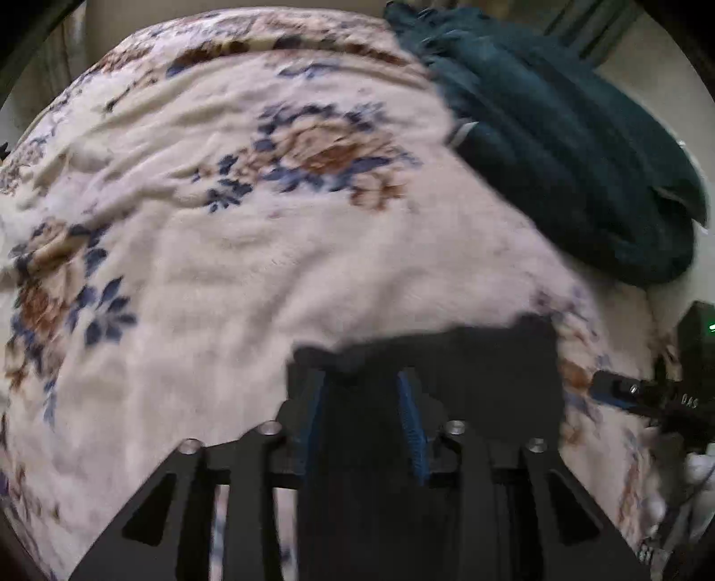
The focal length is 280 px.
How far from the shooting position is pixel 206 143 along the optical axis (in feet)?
0.714

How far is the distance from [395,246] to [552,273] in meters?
0.222

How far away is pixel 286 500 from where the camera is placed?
0.470ft

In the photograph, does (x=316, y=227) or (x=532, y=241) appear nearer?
(x=316, y=227)

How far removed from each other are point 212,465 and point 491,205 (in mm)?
362

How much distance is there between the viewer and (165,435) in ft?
0.437

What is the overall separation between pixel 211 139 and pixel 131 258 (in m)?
0.153

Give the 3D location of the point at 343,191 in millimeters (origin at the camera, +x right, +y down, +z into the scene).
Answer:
(-14, -104, 243)

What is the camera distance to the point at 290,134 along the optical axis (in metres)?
0.252

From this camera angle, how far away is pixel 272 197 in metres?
0.221

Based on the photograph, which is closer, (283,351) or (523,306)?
(283,351)

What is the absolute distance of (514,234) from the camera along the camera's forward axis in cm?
29.8

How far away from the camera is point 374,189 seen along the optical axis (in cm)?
25.3

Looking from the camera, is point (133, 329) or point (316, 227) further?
point (316, 227)

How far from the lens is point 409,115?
31.4cm

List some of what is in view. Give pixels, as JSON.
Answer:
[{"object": "black garment", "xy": [425, 358]}]

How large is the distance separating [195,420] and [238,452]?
0.117 metres

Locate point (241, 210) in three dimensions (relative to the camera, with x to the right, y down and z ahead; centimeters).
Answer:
(-10.0, -7.8, 20.8)
